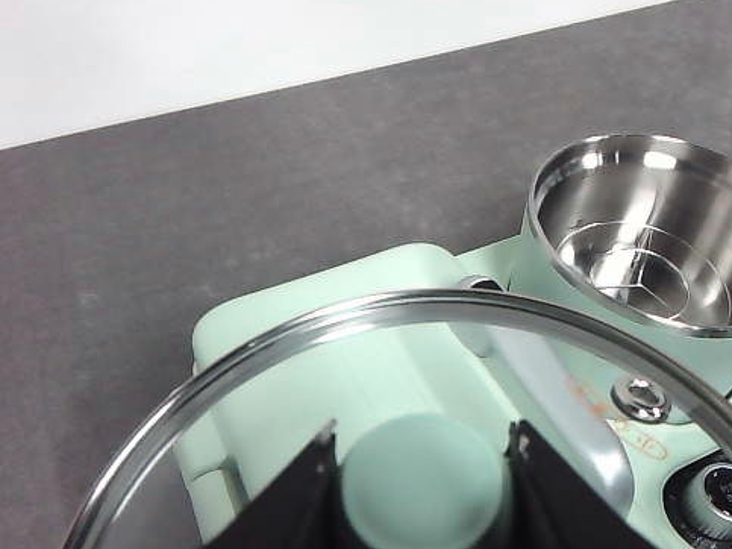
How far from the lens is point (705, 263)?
42.2 centimetres

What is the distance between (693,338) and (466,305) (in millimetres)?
195

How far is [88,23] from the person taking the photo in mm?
579

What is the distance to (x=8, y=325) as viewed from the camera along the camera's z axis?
49.2cm

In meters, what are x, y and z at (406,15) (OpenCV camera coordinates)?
(0.042, -0.261, 0.699)

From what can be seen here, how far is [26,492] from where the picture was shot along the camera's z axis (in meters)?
0.412

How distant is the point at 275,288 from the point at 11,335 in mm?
204

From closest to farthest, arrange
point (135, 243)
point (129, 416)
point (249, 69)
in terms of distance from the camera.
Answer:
point (129, 416), point (135, 243), point (249, 69)

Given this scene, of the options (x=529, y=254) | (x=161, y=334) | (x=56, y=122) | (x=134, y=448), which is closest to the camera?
(x=134, y=448)

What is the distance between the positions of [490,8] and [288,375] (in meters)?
0.531

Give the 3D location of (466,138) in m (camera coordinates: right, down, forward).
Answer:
(0.094, -0.128, 0.646)

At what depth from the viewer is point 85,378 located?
46.5 cm

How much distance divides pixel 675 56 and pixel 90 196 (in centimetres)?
62.1

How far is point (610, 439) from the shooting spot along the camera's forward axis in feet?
0.971

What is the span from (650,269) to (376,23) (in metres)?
0.395

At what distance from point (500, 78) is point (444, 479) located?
66.6 cm

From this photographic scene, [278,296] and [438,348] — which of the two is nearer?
[438,348]

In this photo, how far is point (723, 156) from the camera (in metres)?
0.403

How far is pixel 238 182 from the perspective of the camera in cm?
59.7

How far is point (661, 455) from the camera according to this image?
0.367 metres

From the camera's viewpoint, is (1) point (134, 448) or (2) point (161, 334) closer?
(1) point (134, 448)

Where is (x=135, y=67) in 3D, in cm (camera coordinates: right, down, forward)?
(-19.8, -17.9, 62.1)

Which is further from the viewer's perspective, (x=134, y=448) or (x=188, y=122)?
(x=188, y=122)
